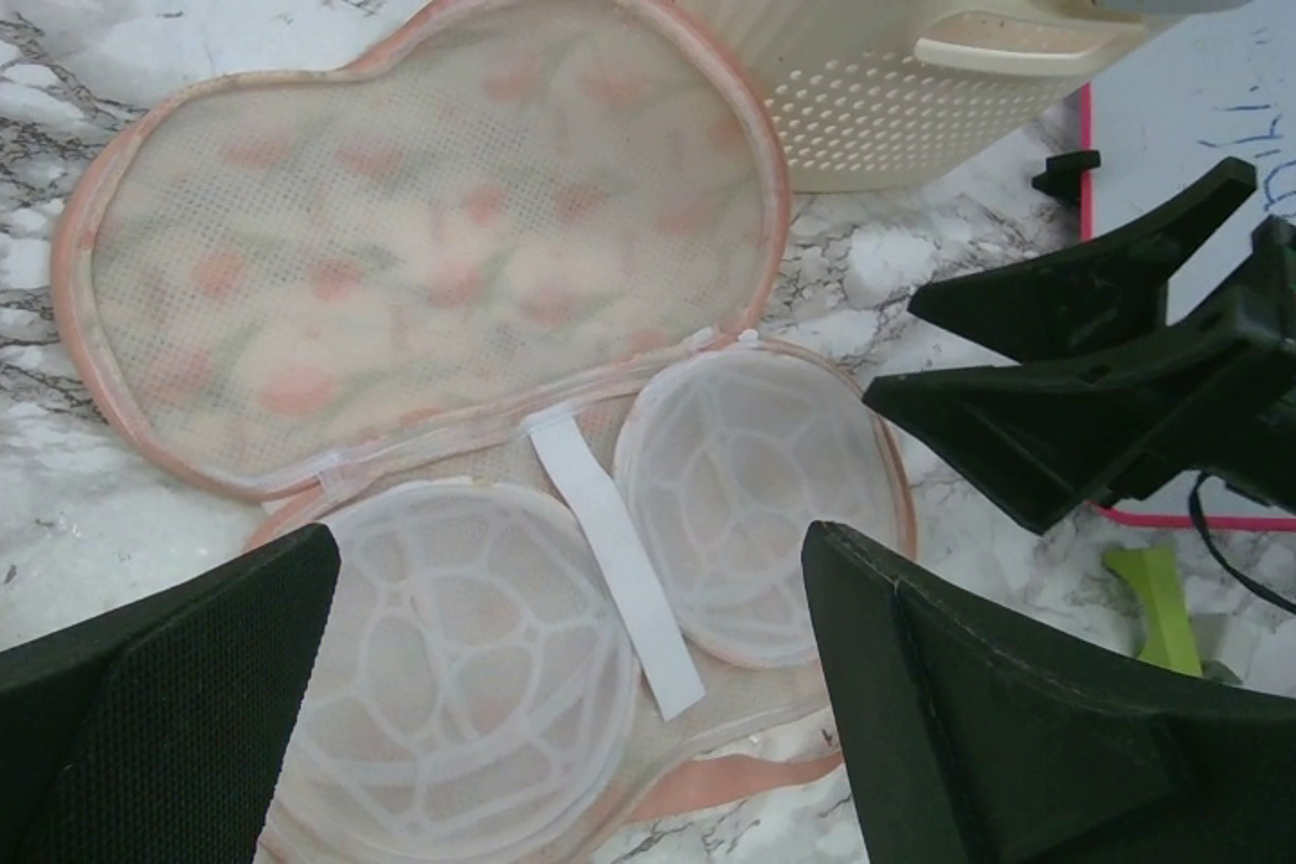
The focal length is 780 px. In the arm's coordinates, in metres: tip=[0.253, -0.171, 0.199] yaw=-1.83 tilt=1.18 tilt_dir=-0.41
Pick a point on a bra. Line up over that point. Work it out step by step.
Bra: at (416, 260)
Spot straight below the gripper: (420, 604)
Gap right in the picture ≈ -0.010 m
Gap up in the picture ≈ 0.152 m
Picture right, in the arm's axes = (cos(yaw), sin(yaw)) = (cos(-1.83), sin(-1.83)) = (-0.256, -0.967)
Picture up, in the arm's axes = (-sin(yaw), cos(yaw)) = (0.967, -0.256)
Move = gap right · picture right + gap up · picture up = -0.010 · (-0.256, -0.967) + 0.152 · (0.967, -0.256) = (0.150, -0.029) m
Target = tip + move = (0.253, -0.171) + (0.150, -0.029) = (0.403, -0.200) m
Length of the move = √(0.150² + (-0.029)²) = 0.153 m
Lined up already (within 0.02 m)? 0.153 ≥ 0.02, so no
